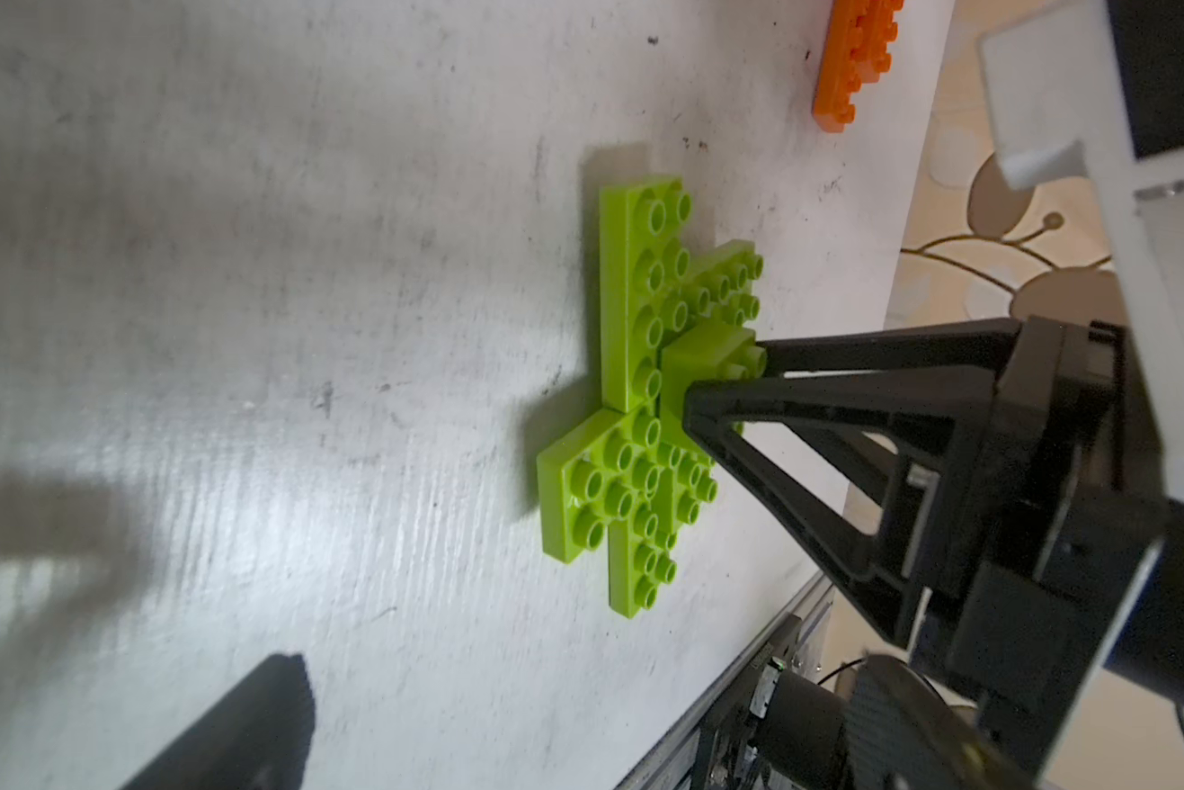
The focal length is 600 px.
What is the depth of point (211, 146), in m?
0.096
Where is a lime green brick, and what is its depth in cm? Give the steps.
Position in the image: (606, 464)
Edges: (597, 411), (607, 533)
Size in pixels = √((607 - 597)² + (533 - 411)²) = 122 px
True size ≈ 3.5 cm
Distance = focal length · true size / size in pixels = 600 · 3.5 / 122 = 17.2 cm
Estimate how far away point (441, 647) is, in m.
0.164
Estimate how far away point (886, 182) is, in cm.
50.3
